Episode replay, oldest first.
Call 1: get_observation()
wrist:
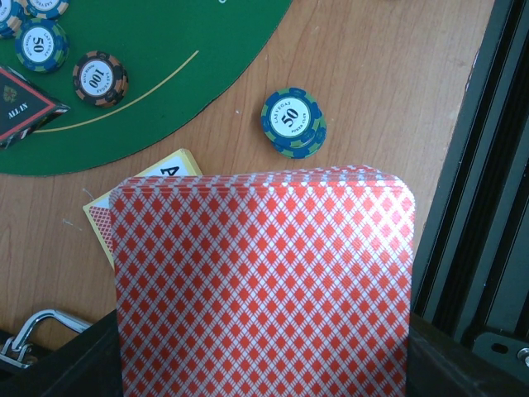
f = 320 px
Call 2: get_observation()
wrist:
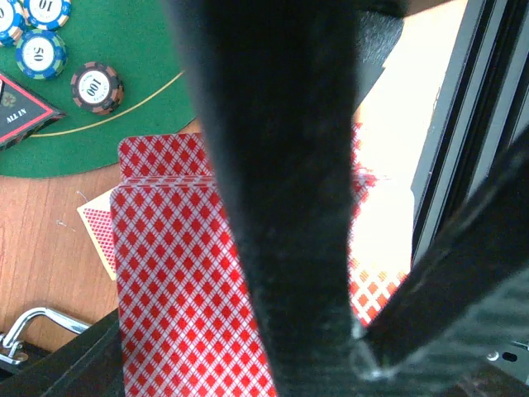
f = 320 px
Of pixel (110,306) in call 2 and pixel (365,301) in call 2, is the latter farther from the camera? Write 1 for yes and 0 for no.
0

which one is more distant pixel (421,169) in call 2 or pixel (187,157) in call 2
Pixel (421,169) in call 2

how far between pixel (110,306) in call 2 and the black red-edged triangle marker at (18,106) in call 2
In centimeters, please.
About 18.3 centimetres

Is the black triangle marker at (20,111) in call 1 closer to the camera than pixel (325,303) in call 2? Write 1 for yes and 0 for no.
0

